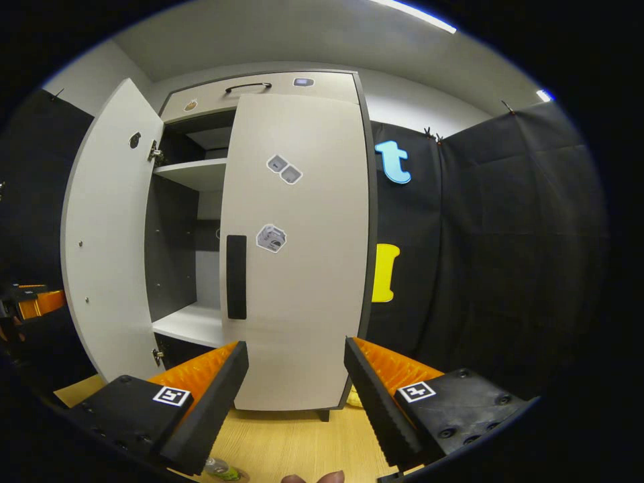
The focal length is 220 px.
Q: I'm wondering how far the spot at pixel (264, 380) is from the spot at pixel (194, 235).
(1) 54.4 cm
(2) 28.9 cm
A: (1)
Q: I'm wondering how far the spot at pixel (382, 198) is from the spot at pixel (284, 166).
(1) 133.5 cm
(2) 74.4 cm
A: (2)
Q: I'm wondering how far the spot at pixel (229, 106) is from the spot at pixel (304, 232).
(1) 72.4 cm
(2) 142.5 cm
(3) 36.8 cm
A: (3)
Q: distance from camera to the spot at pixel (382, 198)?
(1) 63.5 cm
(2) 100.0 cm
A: (2)
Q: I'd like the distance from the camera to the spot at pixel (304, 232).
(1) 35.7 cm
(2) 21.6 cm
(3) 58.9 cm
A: (1)
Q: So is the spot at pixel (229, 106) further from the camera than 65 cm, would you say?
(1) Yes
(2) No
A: (2)
